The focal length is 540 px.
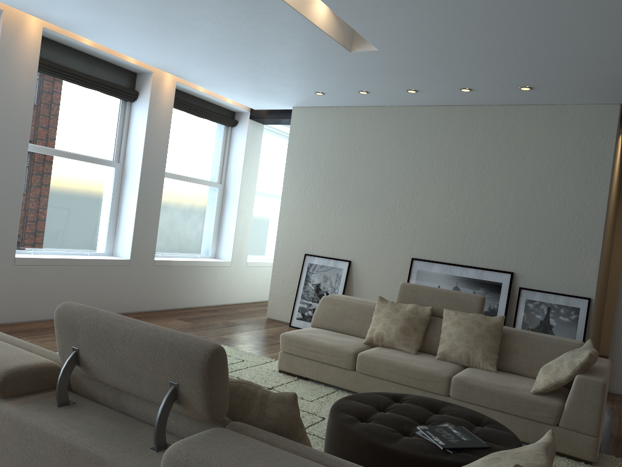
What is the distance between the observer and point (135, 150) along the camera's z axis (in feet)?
22.0

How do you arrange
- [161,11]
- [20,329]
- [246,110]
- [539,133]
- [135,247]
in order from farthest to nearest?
[246,110] > [135,247] > [539,133] > [20,329] > [161,11]

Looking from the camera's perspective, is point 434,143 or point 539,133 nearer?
point 539,133

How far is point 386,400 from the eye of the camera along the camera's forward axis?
10.8 feet

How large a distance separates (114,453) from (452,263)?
5172 mm

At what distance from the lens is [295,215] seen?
7.44 meters

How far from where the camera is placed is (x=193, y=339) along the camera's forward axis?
1.71 meters

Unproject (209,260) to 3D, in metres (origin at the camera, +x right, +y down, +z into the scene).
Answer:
(-1.51, 0.40, 7.98)

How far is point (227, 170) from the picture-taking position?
8.48 m

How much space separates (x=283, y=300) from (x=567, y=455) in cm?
440

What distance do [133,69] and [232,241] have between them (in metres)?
2.92

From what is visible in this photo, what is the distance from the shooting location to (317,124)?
7.34 m

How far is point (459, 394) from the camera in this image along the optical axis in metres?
3.98

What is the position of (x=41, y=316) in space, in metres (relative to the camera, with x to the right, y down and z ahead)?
(-2.87, 0.88, 5.72)

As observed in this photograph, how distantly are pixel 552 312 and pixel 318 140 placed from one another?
3.62 meters

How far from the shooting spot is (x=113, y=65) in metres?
6.48

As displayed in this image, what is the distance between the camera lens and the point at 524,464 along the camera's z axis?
1591 millimetres

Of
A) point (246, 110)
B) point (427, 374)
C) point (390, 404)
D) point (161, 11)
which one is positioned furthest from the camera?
point (246, 110)

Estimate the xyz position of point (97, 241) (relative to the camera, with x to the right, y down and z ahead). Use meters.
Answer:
(-2.62, 0.09, 6.61)

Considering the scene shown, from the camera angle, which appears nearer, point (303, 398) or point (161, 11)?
point (303, 398)

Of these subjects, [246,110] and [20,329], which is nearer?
[20,329]

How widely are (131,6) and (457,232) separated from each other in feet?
13.5

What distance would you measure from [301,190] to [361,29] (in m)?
3.25
